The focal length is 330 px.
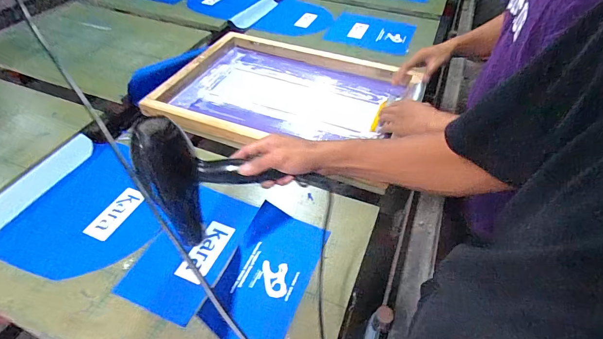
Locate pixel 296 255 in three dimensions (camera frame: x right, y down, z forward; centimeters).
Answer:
(-1.0, 15.8, 60.4)

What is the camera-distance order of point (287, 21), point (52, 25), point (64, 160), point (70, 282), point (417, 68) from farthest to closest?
point (287, 21) → point (52, 25) → point (417, 68) → point (64, 160) → point (70, 282)

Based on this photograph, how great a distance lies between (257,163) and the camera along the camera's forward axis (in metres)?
0.44

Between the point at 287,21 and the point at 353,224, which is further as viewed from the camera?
the point at 287,21

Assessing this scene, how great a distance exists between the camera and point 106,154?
0.84 meters

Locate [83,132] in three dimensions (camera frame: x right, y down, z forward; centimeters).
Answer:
(-53.6, -9.0, 81.4)

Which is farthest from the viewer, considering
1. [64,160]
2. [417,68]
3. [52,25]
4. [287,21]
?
[287,21]

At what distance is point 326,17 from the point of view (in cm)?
126.4

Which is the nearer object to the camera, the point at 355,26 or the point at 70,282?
the point at 70,282

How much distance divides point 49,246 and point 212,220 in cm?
37.7

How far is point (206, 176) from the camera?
0.48 metres

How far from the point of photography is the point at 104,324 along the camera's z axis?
1.700 feet

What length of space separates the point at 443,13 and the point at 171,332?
151.7 cm

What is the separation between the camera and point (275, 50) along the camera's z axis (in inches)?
41.97

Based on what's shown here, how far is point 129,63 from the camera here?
1.01m

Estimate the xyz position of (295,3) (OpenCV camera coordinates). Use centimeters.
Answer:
(-2.6, -69.2, 137.9)

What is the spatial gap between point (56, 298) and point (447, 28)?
1600 mm

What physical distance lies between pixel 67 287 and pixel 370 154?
54.1 centimetres

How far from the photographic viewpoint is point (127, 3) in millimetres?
1290

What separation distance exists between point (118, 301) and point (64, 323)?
7.6 centimetres

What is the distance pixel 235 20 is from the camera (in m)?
1.56

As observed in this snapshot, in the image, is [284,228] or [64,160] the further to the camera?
[64,160]

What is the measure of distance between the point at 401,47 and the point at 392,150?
0.92 m
